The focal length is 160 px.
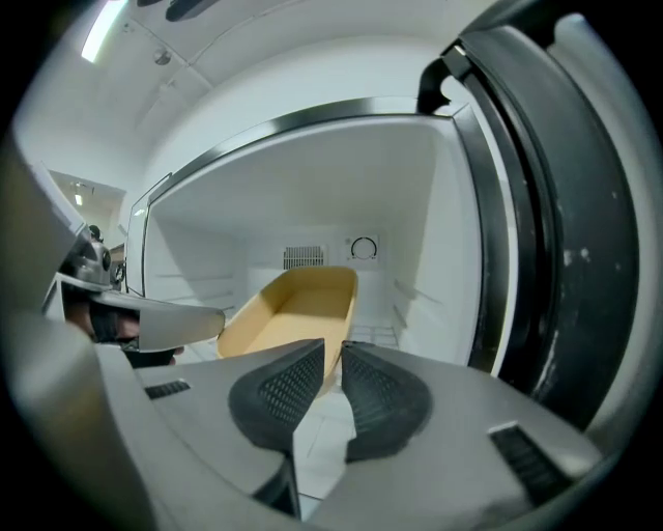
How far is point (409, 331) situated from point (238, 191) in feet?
0.751

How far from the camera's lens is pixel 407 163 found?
0.094m

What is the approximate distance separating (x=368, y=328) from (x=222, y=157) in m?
0.305

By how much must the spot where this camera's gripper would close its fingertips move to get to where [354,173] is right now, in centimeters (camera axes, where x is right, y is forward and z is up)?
(2.5, 1.1, 12.7)

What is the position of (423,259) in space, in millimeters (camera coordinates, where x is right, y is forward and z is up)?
(71, 112, 3)

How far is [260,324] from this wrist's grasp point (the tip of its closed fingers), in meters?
0.095

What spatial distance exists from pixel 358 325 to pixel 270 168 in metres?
0.266

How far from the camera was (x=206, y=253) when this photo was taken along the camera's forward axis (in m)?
0.264

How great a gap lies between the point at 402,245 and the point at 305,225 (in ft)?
0.571

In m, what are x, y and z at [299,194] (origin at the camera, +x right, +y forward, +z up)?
(-0.034, 0.157, 0.074)

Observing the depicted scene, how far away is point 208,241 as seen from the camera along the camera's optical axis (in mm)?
266

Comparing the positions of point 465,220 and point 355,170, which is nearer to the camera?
point 465,220

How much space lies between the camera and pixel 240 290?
0.340 meters

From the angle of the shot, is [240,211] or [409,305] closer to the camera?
[409,305]

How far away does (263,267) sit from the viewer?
330 millimetres

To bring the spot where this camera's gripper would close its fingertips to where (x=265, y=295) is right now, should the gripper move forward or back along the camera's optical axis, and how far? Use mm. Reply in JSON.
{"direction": "forward", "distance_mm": 78}

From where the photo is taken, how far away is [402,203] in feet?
0.500

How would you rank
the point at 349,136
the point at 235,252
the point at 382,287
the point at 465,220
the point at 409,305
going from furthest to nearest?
the point at 235,252, the point at 382,287, the point at 409,305, the point at 349,136, the point at 465,220

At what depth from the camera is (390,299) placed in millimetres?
261

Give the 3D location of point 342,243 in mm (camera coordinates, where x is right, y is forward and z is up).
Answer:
(19, 286, 39)

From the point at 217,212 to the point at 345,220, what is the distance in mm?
195

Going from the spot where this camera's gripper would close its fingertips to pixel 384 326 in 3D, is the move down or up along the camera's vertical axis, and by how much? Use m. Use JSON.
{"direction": "down", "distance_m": 0.057}

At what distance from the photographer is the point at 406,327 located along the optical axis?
0.154 m

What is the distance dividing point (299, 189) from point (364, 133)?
85 millimetres

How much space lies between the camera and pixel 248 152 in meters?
0.096

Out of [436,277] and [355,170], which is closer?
[436,277]

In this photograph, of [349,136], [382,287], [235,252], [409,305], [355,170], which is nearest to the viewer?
[349,136]
